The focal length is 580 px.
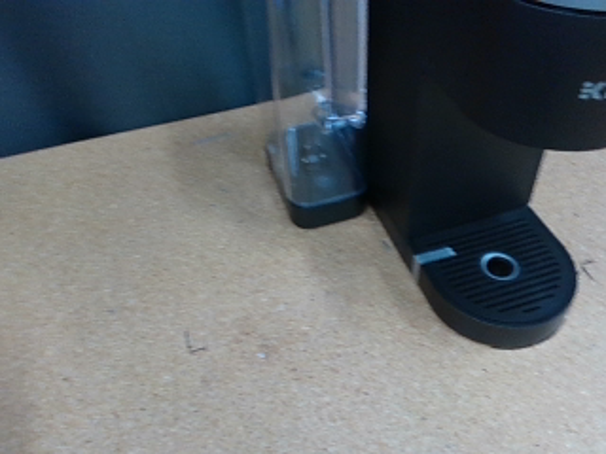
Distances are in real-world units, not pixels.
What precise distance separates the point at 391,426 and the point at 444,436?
37mm

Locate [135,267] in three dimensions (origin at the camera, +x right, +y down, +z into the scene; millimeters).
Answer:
(-158, 37, 520)

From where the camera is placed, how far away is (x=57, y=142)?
2.136 feet

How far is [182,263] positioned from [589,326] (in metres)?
0.343

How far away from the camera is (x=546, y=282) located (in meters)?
0.455

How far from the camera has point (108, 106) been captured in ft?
2.097

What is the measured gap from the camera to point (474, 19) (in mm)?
297

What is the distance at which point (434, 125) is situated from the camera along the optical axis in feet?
1.324

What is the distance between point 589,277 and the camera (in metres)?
0.492

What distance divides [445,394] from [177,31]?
1.442ft

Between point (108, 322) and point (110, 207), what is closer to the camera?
point (108, 322)

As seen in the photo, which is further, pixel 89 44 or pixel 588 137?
pixel 89 44

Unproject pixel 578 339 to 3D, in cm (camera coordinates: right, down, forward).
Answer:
(20.6, 8.7, 45.2)

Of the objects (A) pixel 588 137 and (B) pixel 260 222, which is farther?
(B) pixel 260 222

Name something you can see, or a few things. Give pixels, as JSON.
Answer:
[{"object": "clear water tank", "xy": [317, 104]}]

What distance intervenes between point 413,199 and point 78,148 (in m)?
0.388

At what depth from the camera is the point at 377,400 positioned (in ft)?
1.392

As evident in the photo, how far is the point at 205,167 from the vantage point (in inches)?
23.97
